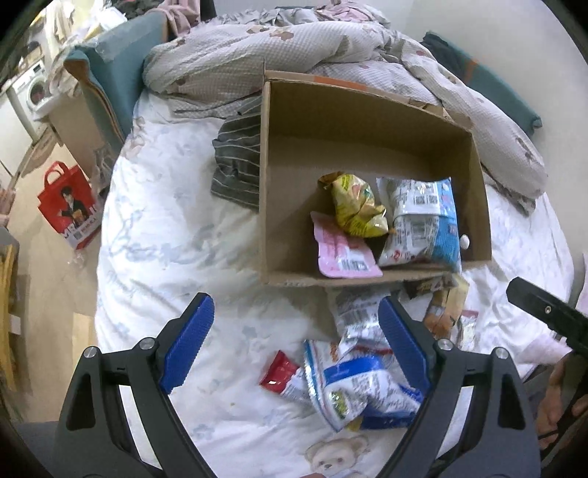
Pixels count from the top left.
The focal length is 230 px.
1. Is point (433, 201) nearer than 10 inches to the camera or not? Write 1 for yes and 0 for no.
1
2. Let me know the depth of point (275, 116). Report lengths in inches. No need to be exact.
roughly 9 inches
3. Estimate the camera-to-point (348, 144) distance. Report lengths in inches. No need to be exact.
roughly 12 inches
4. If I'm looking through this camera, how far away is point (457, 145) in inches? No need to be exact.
roughly 10 inches
